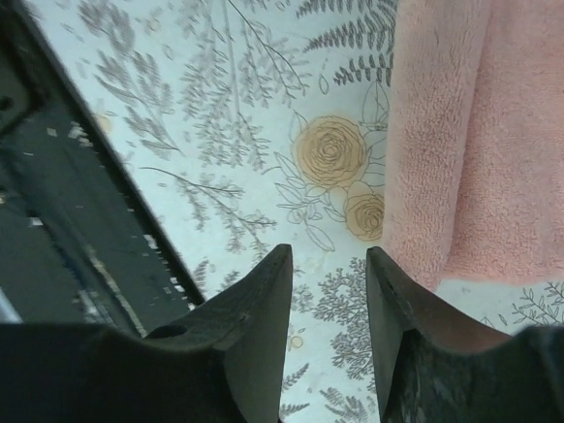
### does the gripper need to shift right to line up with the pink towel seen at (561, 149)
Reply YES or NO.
YES

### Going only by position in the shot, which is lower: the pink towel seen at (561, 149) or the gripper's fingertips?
The gripper's fingertips are lower in the shot.

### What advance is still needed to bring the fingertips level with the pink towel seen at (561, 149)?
6.2 centimeters or so.

